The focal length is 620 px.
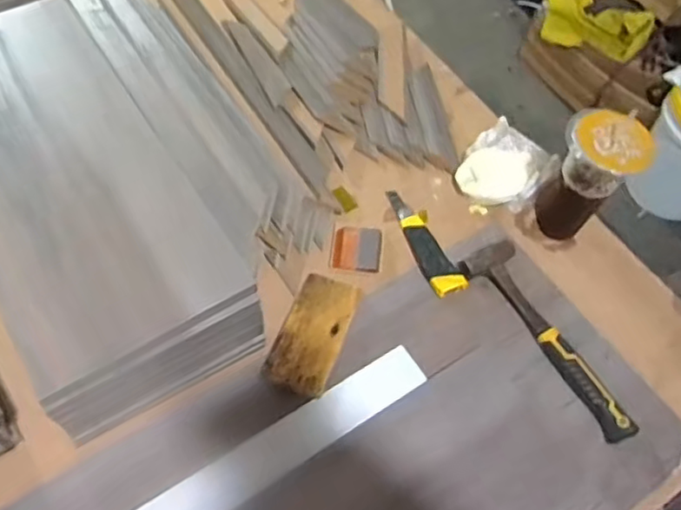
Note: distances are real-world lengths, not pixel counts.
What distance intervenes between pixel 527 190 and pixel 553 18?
53.21 inches

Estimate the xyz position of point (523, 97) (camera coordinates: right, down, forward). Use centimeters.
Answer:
(63.5, -54.8, 216.7)

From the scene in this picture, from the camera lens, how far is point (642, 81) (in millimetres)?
1884

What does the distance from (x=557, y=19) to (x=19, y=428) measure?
1.88 m

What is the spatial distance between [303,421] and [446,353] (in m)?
0.19

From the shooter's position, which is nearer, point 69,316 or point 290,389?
point 69,316

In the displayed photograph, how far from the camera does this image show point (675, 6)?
1.87 meters

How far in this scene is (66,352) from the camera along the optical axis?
0.61m

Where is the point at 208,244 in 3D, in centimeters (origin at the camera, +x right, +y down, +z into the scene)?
(-14.3, -1.2, 67.2)

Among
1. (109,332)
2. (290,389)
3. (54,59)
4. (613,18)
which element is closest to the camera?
(109,332)

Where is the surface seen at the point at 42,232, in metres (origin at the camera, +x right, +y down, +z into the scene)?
(-0.319, -0.025, 0.668)

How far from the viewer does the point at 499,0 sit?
2375mm

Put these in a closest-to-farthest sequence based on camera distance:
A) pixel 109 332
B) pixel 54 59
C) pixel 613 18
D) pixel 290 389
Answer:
pixel 109 332 < pixel 290 389 < pixel 54 59 < pixel 613 18

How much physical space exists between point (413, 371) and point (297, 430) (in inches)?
6.00

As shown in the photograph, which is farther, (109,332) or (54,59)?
(54,59)

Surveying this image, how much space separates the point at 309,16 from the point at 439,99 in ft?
0.83

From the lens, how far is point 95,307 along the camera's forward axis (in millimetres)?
631

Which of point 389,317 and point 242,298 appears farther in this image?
point 389,317

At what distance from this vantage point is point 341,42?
3.156 ft

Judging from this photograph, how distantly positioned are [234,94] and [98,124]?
0.712ft

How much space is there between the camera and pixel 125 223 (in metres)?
0.68

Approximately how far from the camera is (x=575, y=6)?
6.293ft

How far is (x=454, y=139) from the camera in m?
0.97
